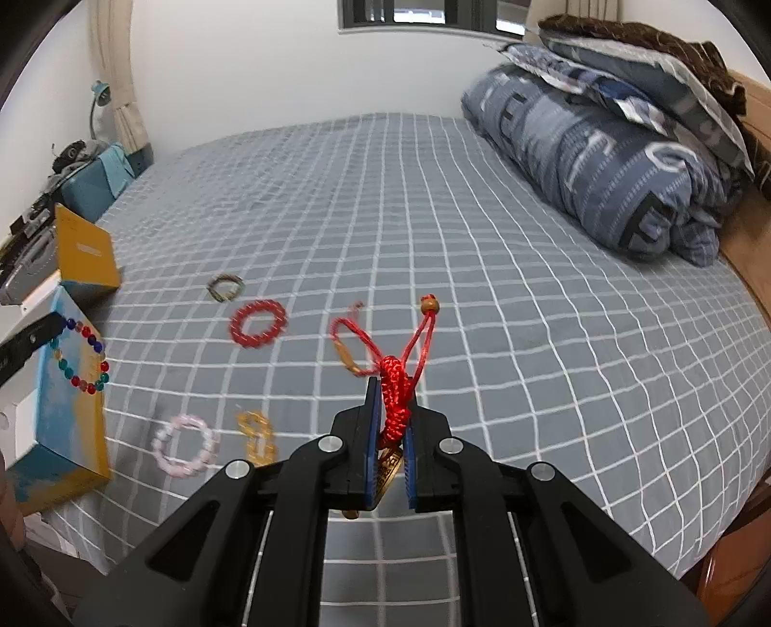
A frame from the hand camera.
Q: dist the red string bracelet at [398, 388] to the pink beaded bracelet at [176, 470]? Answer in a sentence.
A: The estimated distance from the pink beaded bracelet at [176, 470] to the red string bracelet at [398, 388] is 25 centimeters.
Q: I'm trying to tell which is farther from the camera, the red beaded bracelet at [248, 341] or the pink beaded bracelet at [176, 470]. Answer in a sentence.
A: Of the red beaded bracelet at [248, 341] and the pink beaded bracelet at [176, 470], the more distant from the viewpoint is the red beaded bracelet.
